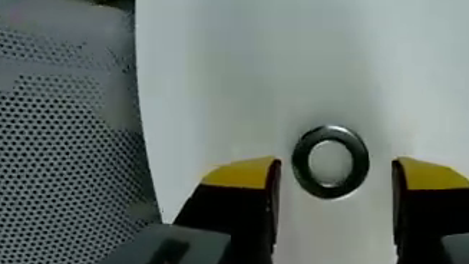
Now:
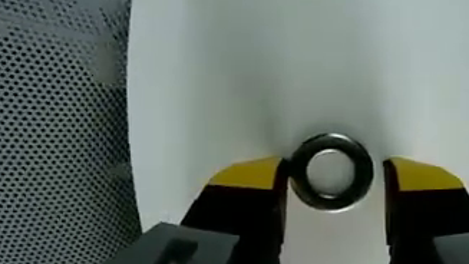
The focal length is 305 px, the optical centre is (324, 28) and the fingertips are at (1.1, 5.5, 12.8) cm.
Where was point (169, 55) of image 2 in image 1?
[177, 79]
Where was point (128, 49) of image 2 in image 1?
[137, 78]
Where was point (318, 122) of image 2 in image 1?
[315, 118]
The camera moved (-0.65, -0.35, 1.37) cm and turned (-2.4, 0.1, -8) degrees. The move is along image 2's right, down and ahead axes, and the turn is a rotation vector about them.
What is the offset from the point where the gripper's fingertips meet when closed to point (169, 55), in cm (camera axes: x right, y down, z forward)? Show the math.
Same point in image 1: (177, 79)
Lens distortion: significant, but it mostly cancels in the depth
Without the rotation = (177, 79) rotated by (2.4, -0.1, 8) degrees = (172, 45)
Shift in y = 45 - 55 = -10 px
Pixels from centre = 45 - 28 = 17 px
Depth = (focal length * move down - pixels from centre * move ahead) / shift = (305 * (-0.35) - 17 * 1.37) / (-10) = (-106.75 - 23.29) / (-10) = -130.04 / (-10) = 13.0 cm
Right of the camera: about -7.3 cm
Down from the camera: about 1.3 cm
Offset = (right, down, depth) - fingertips = (-7.3, 1.3, 13.0) - (1.1, 5.5, 12.8) = (-8.4, -4.2, 0.2) cm
Between the fingers? no
